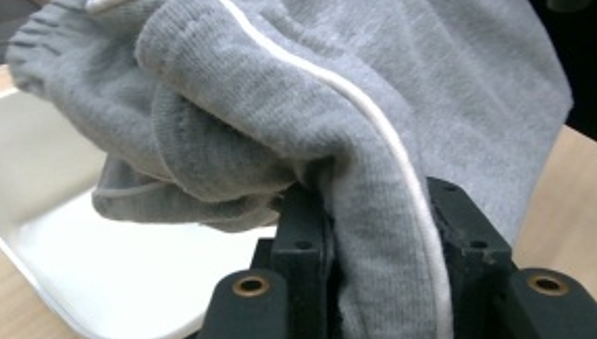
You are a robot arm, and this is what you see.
Q: Give a pixel on a white tray, and its distance along the optical axis in centimetres. Answer absent if you can't see it.
A: (x=50, y=231), 33 cm
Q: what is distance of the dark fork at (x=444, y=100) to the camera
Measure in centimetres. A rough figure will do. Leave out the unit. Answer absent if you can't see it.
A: absent
